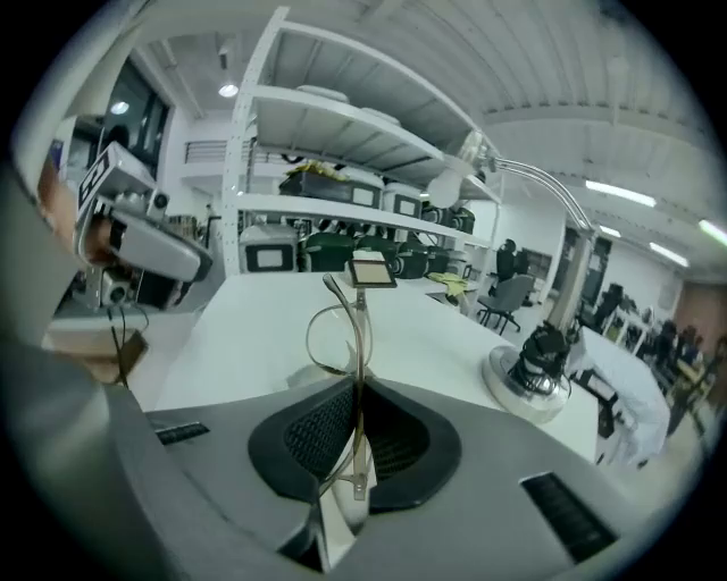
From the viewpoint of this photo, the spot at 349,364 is 23.1cm away.
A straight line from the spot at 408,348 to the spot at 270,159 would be 733.7cm long.
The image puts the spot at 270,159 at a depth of 477.3cm.
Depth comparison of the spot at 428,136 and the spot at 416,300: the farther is the spot at 428,136.
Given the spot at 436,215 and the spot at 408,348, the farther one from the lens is the spot at 436,215.
